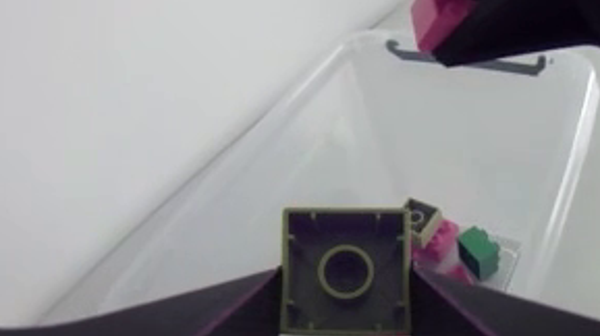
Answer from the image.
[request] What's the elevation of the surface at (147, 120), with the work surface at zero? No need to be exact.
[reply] 0.08 m
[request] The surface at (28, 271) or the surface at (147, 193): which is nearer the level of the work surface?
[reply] the surface at (147, 193)
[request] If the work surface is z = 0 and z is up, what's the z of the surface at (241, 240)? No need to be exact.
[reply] 0.13 m
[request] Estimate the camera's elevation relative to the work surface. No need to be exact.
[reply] 0.34 m
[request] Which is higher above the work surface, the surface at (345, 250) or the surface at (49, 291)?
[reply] the surface at (345, 250)
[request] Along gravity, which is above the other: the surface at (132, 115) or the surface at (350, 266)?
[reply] the surface at (350, 266)
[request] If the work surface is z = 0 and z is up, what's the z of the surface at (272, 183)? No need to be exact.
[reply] 0.14 m
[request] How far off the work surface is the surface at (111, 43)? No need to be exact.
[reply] 0.18 m
